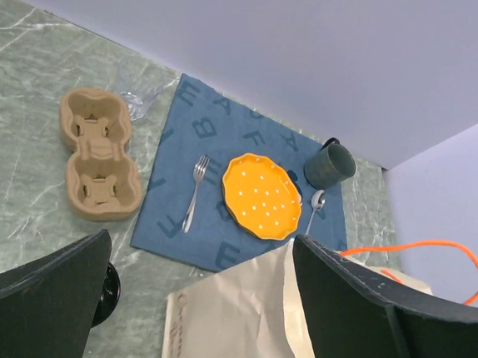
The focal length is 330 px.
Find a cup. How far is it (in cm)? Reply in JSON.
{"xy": [332, 166], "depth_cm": 73.5}
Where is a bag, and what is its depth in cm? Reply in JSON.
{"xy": [236, 328], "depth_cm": 30.5}
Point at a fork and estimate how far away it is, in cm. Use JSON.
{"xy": [201, 166], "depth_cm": 65.2}
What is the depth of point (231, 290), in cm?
32.5
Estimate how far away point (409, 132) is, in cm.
87.3
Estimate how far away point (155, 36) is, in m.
0.67
